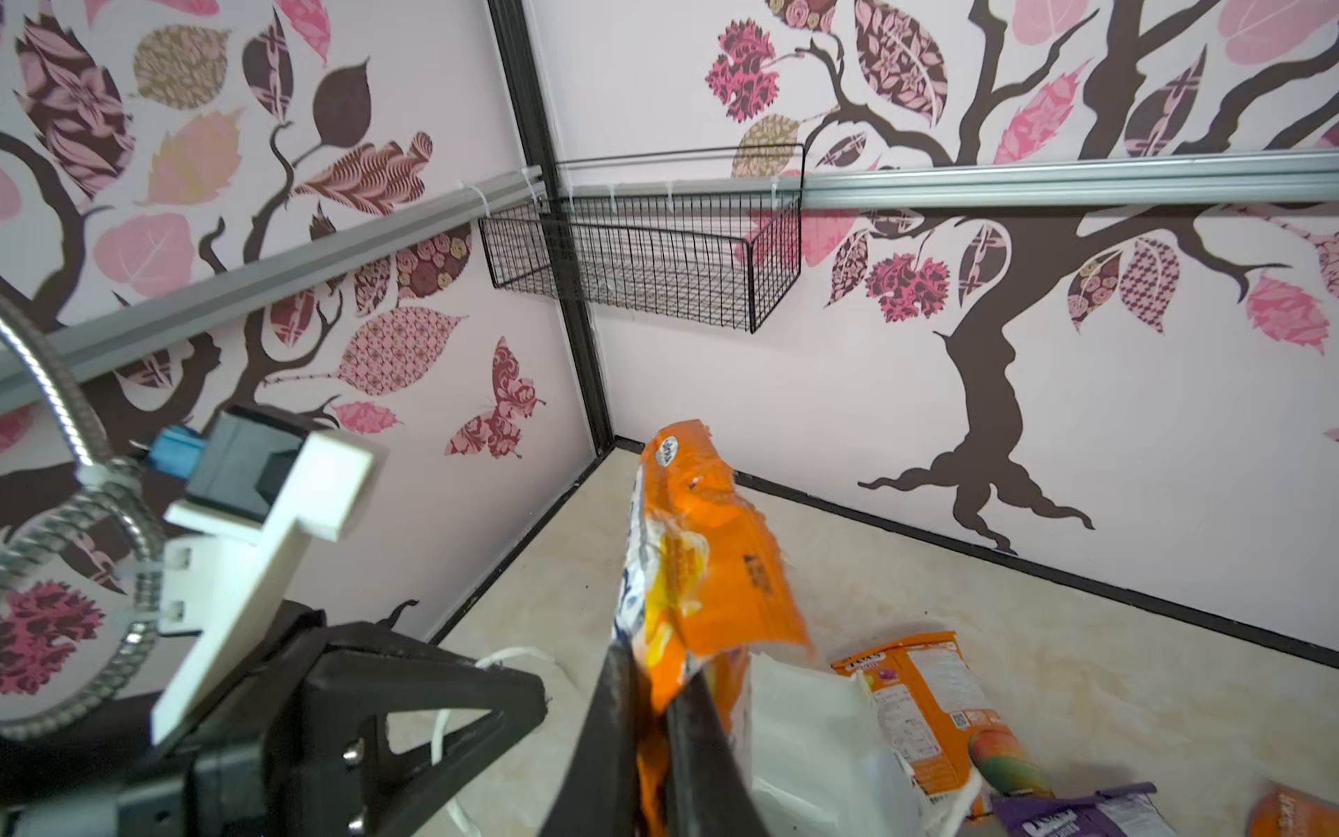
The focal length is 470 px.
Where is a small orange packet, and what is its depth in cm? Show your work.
Location: (704, 600)
Edges: (617, 637), (797, 609)
Apparent size = sqrt((797 - 617)^2 + (637 - 609)^2) = 182 px
Actual size: about 3.4 cm
Depth = focal length * actual size / apparent size = 470 * 3.4 / 182 = 8.8 cm
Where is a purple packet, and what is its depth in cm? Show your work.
Location: (1118, 812)
Edges: (994, 809), (1156, 809)
Apparent size = 1156 - 994 = 162 px
Actual size: about 12.7 cm
Depth = focal length * actual size / apparent size = 470 * 12.7 / 162 = 36.8 cm
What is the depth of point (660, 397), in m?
0.81
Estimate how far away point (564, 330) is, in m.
0.80
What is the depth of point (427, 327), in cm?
59.0
